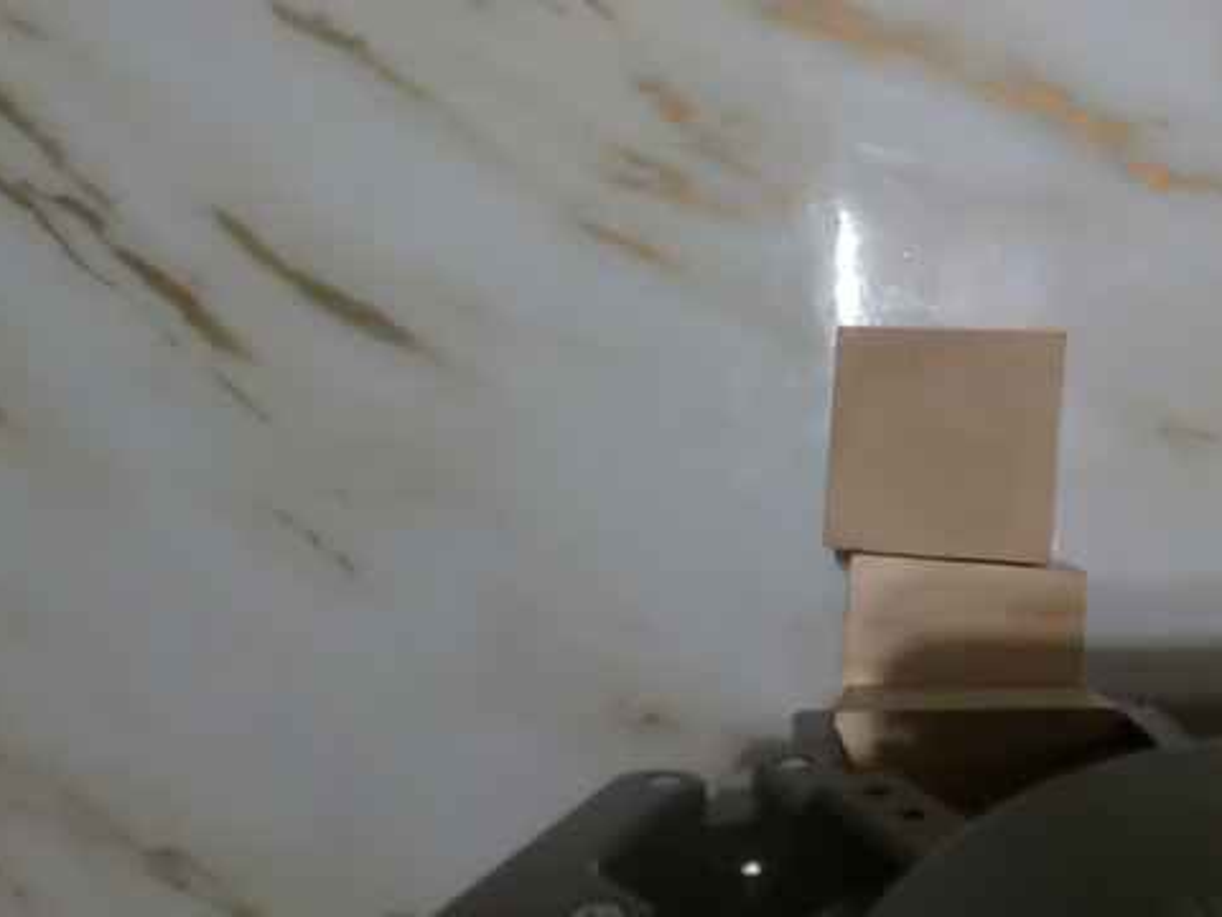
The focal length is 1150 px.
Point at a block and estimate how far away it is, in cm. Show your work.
Location: (945, 431)
Edges: (937, 555), (951, 329)
Size in pixels = √((951 - 937)² + (555 - 329)²) = 226 px
Physical size ≈ 4.8 cm
Depth = focal length × physical size / size in pixels = 1150 × 4.8 / 226 = 24.4 cm
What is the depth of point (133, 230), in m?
0.316
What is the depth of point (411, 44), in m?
0.308
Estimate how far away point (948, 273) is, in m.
0.292
